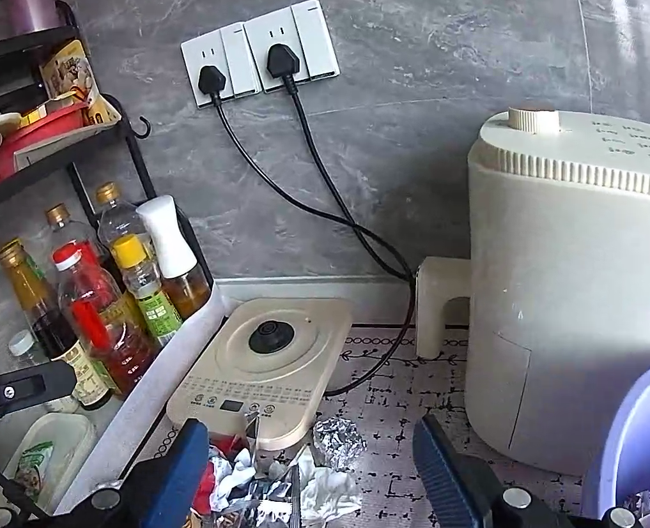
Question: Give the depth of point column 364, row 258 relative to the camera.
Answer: 49.0 centimeters.

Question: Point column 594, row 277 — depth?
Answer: 17.5 centimeters.

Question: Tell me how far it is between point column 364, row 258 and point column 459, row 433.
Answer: 24.3 centimeters.

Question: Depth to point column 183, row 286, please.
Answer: 50.7 centimeters.

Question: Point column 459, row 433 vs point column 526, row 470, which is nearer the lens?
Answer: Point column 526, row 470.

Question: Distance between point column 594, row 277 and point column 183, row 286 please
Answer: 47.3 centimeters.

